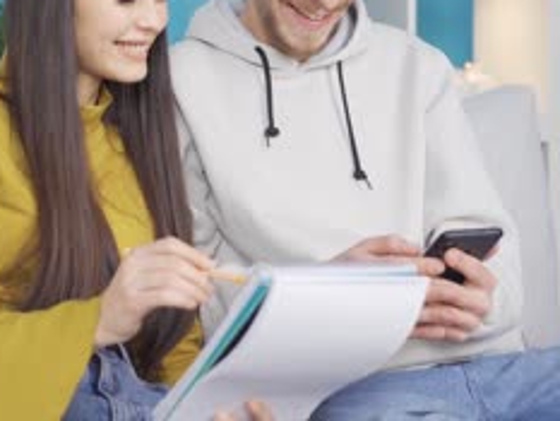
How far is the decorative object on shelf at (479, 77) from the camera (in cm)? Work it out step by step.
Opposite edges: (458, 82), (499, 82)
Real size: about 10.1 cm
Size in the image = 499 - 458 = 41 px
Focal length: about 1390 px
Distance = focal length * real size / size in the image = 1390 * 10.1 / 41 = 342.4 cm
